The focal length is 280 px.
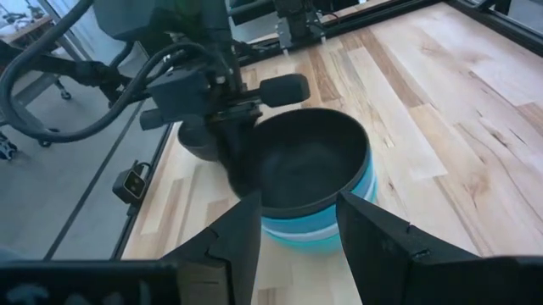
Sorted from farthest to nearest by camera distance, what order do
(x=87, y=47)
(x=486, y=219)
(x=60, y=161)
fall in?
(x=87, y=47) > (x=60, y=161) > (x=486, y=219)

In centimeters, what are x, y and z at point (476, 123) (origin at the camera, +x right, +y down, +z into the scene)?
(29.7, -4.5, 39.8)

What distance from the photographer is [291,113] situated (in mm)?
355

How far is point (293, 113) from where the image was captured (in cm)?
35.5

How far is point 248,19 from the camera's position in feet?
3.44

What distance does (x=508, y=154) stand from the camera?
0.35 meters

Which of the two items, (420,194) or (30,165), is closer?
(420,194)

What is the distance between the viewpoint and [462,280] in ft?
0.15

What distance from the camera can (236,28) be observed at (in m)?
1.08

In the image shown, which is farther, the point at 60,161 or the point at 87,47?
the point at 87,47

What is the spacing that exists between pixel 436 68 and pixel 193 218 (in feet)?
1.70

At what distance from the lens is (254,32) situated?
3.573 feet

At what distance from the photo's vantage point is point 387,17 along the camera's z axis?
72.4 centimetres

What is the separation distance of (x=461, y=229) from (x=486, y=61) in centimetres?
35.0

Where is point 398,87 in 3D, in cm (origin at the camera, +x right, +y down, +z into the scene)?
(23.4, -12.3, 51.0)

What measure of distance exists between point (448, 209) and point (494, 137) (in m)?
0.14

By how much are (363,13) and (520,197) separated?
0.63 m

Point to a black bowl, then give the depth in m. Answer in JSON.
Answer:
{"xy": [310, 165], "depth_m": 0.354}
